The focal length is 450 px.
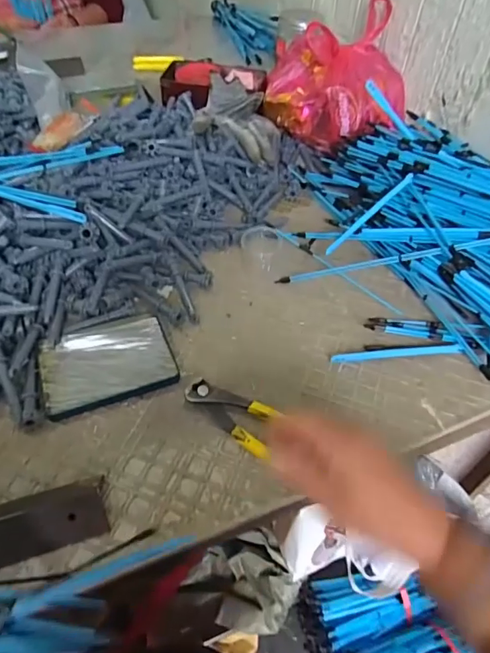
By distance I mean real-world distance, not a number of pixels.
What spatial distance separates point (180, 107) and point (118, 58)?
0.605 metres

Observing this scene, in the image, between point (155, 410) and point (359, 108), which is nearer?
point (155, 410)

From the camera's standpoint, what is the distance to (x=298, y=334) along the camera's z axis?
1.650 feet

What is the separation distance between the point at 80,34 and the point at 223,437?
1148 millimetres

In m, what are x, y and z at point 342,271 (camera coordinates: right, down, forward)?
(0.119, -0.068, 0.556)

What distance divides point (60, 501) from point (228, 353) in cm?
21.0

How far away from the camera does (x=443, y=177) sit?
0.551 meters

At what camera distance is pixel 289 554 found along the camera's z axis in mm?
795

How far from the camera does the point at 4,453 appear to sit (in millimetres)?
399

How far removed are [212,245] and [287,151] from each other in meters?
0.264

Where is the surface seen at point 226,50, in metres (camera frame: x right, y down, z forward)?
(-0.042, -0.633, 1.040)

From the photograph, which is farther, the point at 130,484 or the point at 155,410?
the point at 155,410

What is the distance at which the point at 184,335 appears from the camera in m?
0.494

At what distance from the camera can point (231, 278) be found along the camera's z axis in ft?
1.818

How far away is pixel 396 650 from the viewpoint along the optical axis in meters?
0.764

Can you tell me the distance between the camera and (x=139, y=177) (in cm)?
61.0

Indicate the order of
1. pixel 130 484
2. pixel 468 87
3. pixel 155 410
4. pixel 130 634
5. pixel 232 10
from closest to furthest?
pixel 130 484 → pixel 155 410 → pixel 468 87 → pixel 130 634 → pixel 232 10

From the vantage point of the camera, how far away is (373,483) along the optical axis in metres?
0.294

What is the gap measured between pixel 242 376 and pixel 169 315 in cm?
11.2

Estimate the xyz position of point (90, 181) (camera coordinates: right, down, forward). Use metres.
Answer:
(-0.196, -0.184, 0.577)

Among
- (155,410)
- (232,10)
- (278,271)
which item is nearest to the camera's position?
(155,410)

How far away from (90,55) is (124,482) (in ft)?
3.599

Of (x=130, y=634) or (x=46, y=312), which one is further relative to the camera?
(x=130, y=634)
